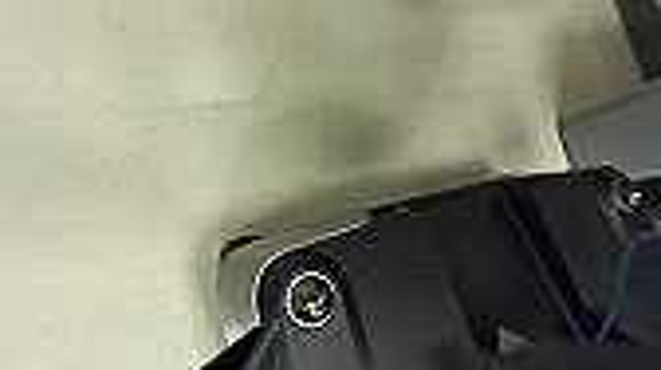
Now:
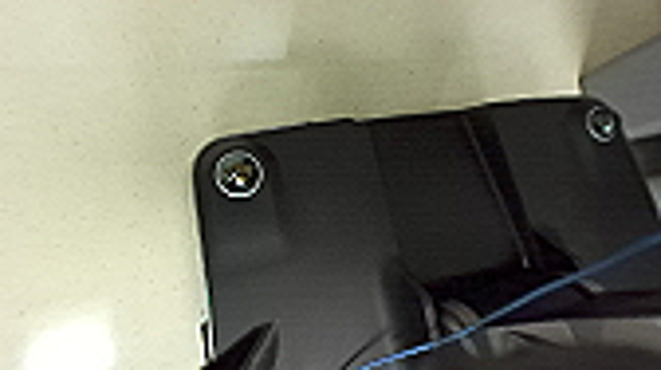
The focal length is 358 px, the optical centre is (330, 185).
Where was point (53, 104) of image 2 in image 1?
[24, 189]
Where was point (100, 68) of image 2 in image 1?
[82, 142]
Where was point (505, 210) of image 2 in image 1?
[556, 292]
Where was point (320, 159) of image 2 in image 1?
[388, 265]
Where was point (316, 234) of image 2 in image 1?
[396, 354]
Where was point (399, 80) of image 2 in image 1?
[403, 137]
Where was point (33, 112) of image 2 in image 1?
out of view
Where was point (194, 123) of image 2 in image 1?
[198, 200]
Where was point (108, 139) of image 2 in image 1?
[97, 227]
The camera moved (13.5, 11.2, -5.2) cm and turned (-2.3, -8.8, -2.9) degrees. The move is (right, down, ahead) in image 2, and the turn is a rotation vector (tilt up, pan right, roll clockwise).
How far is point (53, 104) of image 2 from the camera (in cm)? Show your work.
In image 1: (24, 189)
Lens distortion: small
Corrected for the turn = (24, 189) rotated by (2.3, 8.8, 2.9) degrees = (109, 162)
Parallax in y = 162 − 104 = 58 px
Pixels from centre = 162 − 185 = -23 px
Depth = (focal length × move down − pixels from centre × move ahead) ÷ parallax = (358 × 11.2 − (-23) × (-5.2)) ÷ 58 = (4009.6 − 119.6) ÷ 58 = 3890 ÷ 58 = 67.1 cm
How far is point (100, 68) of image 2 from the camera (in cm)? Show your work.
In image 1: (82, 142)
Lens distortion: small
Corrected for the turn = (82, 142) rotated by (2.3, 8.8, 2.9) degrees = (157, 121)
Parallax in x = 157 − 100 = 57 px
Pixels from centre = 157 − 330 = -173 px
Depth = (focal length × move right − pixels from centre × move ahead) ÷ parallax = (358 × 13.5 − (-173) × (-5.2)) ÷ 57 = (4833 − 899.6) ÷ 57 = 3933.4 ÷ 57 = 69.0 cm
